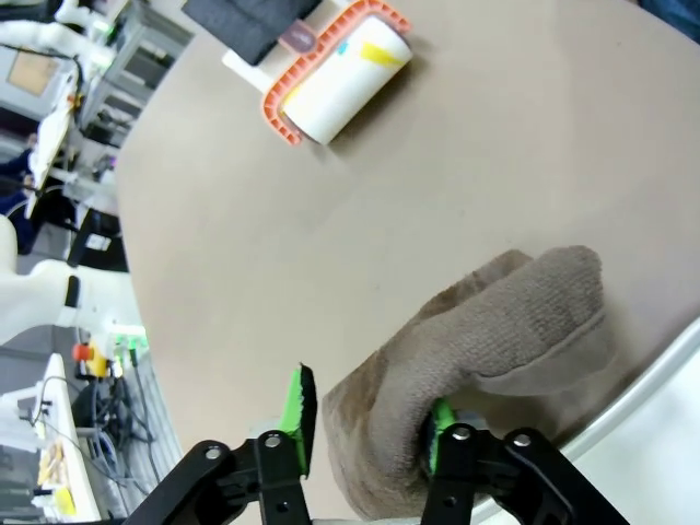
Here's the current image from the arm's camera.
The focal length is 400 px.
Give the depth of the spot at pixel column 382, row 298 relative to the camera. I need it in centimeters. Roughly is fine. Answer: 24
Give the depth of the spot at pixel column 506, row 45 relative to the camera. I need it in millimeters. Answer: 209
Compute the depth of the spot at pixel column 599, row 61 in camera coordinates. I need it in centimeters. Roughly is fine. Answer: 17
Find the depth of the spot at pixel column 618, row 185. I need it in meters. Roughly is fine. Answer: 0.17
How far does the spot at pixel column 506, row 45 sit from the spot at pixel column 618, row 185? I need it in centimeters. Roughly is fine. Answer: 12
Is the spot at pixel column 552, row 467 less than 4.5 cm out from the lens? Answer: no
